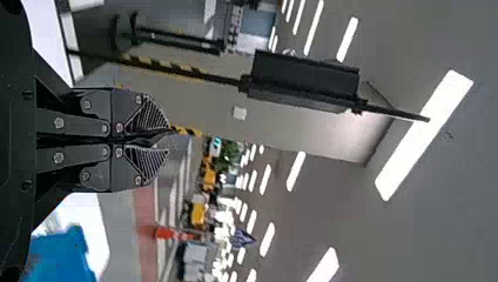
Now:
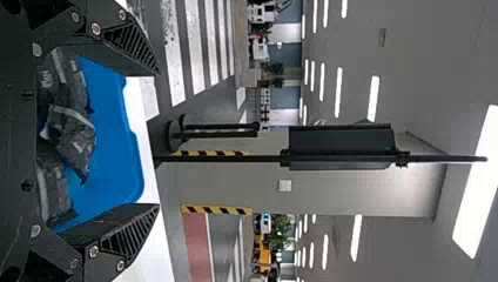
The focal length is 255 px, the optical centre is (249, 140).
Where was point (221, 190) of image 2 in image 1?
[172, 107]
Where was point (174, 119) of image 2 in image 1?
[124, 14]
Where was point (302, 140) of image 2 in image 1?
[267, 68]
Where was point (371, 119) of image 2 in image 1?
[341, 60]
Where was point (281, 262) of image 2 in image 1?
[224, 183]
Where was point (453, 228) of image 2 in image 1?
[378, 175]
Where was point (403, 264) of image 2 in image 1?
[328, 198]
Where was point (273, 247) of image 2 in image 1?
[218, 169]
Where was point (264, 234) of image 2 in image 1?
[212, 157]
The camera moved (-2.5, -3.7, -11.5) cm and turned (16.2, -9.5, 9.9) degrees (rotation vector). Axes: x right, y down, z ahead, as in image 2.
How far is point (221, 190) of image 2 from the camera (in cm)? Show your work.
Match in image 1: (172, 107)
Lens distortion: small
With the camera's turn undone = (172, 107) rotated by (-16.2, 9.5, -9.9) degrees = (218, 189)
Shift in x = 218 - 221 = -3 px, too small to triangulate
Depth ≈ 276.0 cm
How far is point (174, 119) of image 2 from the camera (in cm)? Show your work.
Match in image 1: (124, 14)
Lens distortion: small
With the camera's turn undone = (124, 14) rotated by (-16.2, 9.5, -9.9) degrees = (169, 116)
Shift in x = 169 - 174 = -5 px, too small to triangulate
Depth ≈ 274.3 cm
